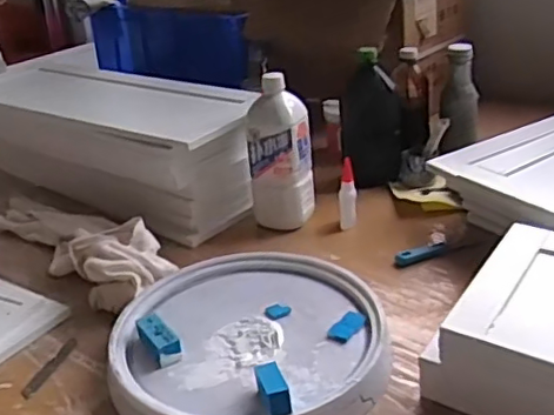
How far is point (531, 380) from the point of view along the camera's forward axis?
1.990ft

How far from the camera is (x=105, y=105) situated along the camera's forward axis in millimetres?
1255

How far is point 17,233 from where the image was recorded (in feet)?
3.55

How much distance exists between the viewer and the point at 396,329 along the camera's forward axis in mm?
832

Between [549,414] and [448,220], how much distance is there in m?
0.50

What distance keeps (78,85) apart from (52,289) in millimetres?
543

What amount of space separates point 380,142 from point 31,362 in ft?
2.15

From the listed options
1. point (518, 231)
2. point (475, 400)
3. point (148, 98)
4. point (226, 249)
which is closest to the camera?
point (475, 400)

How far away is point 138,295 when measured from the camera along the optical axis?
2.815ft

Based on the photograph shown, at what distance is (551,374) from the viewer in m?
0.59

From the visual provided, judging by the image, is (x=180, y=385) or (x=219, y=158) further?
(x=219, y=158)

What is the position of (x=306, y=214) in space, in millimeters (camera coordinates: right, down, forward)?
(45, 10, 1072)

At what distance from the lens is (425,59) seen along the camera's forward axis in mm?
1543

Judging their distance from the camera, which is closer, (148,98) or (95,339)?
(95,339)

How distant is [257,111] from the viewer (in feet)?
3.27

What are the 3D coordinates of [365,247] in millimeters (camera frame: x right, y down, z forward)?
(128, 57, 1009)

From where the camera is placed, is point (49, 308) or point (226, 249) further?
point (226, 249)

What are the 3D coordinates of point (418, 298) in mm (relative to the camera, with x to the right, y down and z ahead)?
(178, 113, 882)

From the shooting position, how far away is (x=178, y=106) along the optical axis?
118.6cm

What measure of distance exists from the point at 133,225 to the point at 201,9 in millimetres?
841

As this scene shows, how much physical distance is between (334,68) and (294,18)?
16.5cm

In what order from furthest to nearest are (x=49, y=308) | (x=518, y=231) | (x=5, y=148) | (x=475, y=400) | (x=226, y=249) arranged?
(x=5, y=148) → (x=226, y=249) → (x=49, y=308) → (x=518, y=231) → (x=475, y=400)

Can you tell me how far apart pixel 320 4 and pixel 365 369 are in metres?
0.90
